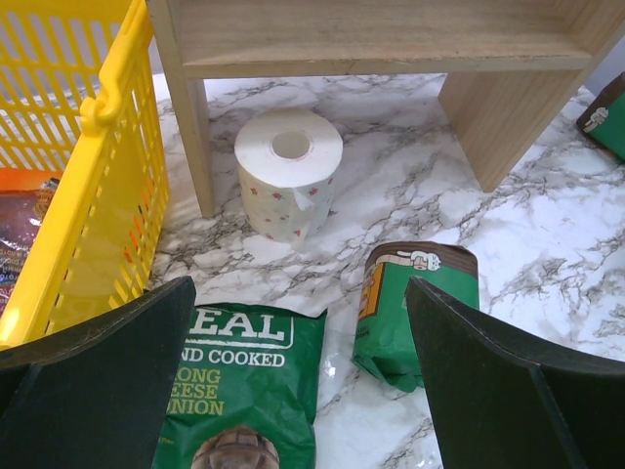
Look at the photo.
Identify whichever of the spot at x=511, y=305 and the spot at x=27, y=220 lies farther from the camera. Farther: the spot at x=511, y=305
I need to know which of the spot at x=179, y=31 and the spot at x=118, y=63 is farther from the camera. Looks like the spot at x=179, y=31.
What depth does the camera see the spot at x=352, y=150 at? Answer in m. About 0.553 m.
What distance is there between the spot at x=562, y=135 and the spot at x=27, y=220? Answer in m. Looks like 0.740 m.
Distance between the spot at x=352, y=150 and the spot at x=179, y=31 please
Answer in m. About 0.307 m apart.
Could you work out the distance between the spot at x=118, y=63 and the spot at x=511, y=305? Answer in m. Around 0.462 m, point to point.
